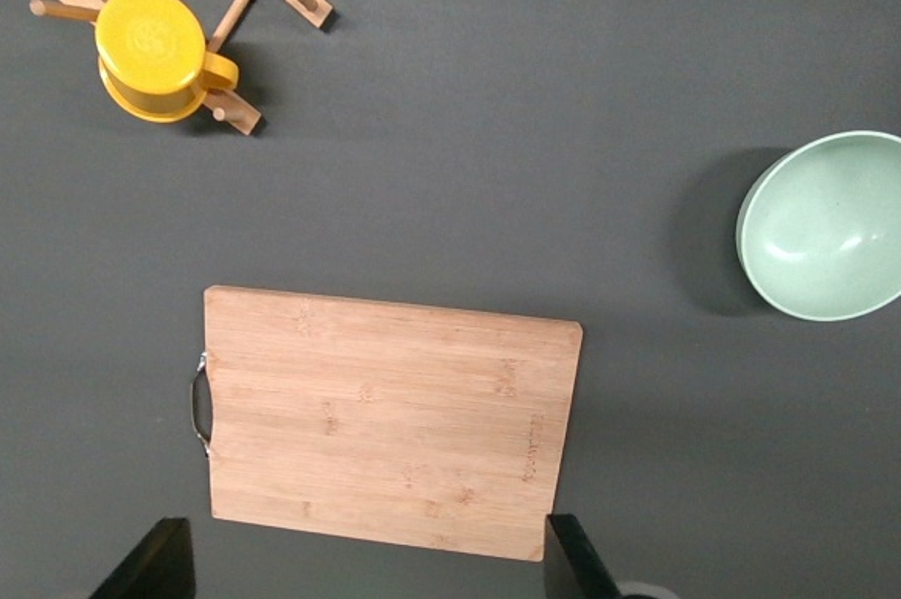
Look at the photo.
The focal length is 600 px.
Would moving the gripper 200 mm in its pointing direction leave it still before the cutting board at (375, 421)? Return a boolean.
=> True
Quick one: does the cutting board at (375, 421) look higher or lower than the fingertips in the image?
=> Higher
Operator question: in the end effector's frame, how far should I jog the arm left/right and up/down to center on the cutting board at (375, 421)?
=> 21 mm left / 57 mm down
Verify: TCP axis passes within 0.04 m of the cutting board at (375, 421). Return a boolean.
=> False
